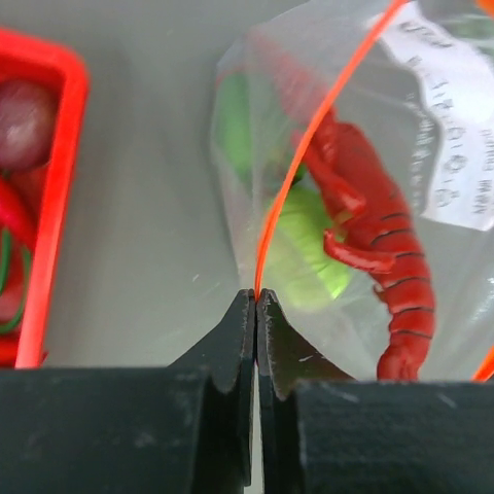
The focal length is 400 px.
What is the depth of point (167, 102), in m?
0.345
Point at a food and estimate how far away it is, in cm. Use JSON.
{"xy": [16, 108], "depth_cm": 26.3}
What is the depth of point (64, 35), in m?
0.321
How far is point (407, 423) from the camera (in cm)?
3.1
